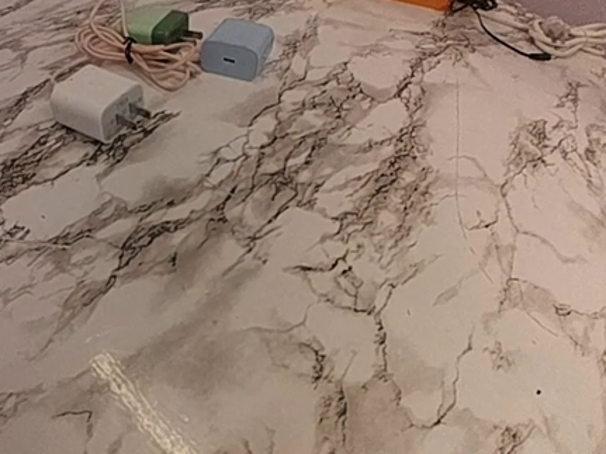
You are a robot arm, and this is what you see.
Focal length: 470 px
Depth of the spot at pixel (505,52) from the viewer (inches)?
18 inches.
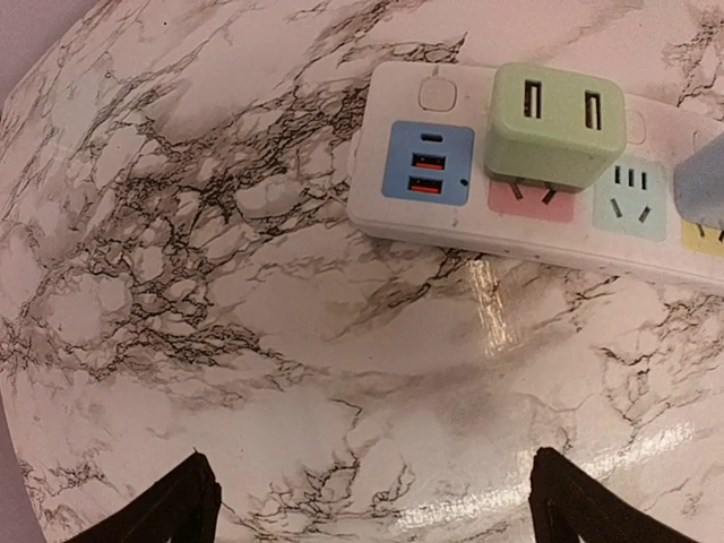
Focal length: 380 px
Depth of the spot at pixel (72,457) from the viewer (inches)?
9 inches.
